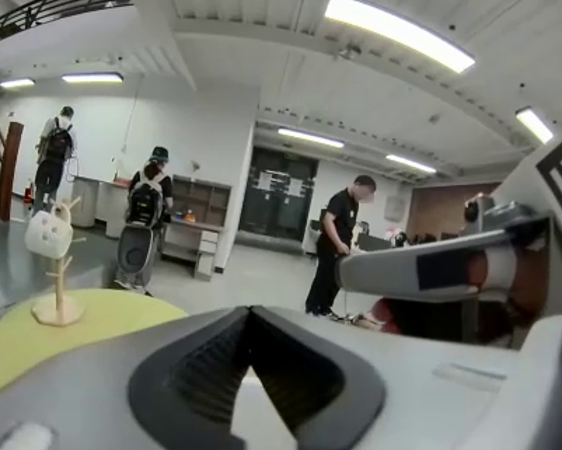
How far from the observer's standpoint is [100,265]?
150.6 centimetres

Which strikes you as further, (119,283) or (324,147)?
(324,147)

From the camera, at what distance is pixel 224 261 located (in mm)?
3032

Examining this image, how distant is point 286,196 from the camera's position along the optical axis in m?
4.68

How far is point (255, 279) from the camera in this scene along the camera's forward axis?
298.9 cm

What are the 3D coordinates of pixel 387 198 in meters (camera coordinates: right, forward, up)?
(2.669, 5.115, 0.627)

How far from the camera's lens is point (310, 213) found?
15.708ft

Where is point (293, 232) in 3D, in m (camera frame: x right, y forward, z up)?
(0.287, 4.796, -0.159)

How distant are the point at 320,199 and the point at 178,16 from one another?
13.671ft

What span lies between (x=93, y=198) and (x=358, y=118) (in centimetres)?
429.4

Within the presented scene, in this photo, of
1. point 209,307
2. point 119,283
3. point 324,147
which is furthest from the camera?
point 324,147

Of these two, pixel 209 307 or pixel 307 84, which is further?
pixel 307 84

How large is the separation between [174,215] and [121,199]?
0.74m

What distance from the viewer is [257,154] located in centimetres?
447.6

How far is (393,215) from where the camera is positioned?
5.19 meters

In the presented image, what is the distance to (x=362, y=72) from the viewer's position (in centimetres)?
204.5

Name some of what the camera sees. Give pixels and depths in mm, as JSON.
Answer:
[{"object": "cup stand", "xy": [58, 311], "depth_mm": 364}]

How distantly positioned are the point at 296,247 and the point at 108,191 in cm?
385.5
